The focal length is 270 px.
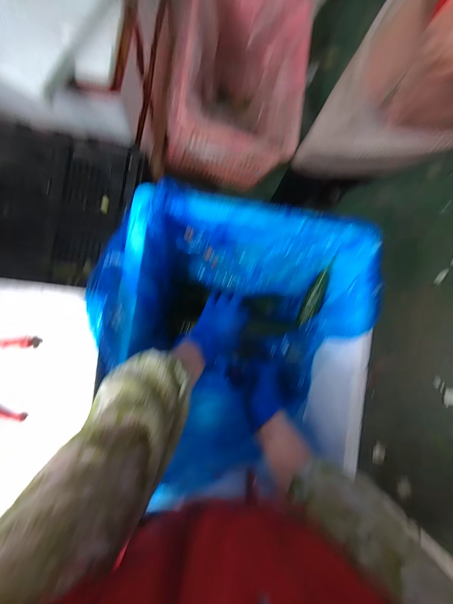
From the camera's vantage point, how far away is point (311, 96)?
1291 millimetres

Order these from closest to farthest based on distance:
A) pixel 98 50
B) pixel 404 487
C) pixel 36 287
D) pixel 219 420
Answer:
pixel 36 287 < pixel 219 420 < pixel 98 50 < pixel 404 487

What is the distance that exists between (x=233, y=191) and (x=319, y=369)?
991 millimetres

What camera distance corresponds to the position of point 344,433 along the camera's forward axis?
0.398 metres

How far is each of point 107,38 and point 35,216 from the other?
0.418 meters

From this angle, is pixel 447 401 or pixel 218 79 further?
pixel 447 401

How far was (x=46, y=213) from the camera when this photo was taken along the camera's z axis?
64.7 cm

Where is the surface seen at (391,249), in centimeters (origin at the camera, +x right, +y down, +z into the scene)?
(81.6, -26.1, 131.9)

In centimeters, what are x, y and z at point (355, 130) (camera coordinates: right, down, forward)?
(33.4, -44.5, 69.4)

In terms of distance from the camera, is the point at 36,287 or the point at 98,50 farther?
the point at 98,50

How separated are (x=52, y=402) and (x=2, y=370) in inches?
4.08

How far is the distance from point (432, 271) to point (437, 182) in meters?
0.425

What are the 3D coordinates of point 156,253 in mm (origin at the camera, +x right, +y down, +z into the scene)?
(-105, -73, 402)

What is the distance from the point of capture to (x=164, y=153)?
3.570 feet

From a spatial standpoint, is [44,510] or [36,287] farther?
[36,287]

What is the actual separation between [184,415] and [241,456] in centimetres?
18.4

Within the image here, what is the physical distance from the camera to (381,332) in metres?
1.306

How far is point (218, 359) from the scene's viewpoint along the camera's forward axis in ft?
1.828

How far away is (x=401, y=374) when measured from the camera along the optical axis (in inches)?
50.67

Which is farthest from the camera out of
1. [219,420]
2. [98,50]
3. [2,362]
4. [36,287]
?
[98,50]

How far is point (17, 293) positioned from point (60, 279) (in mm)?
277

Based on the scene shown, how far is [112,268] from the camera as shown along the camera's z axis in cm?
36.8

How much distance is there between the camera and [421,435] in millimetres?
1284
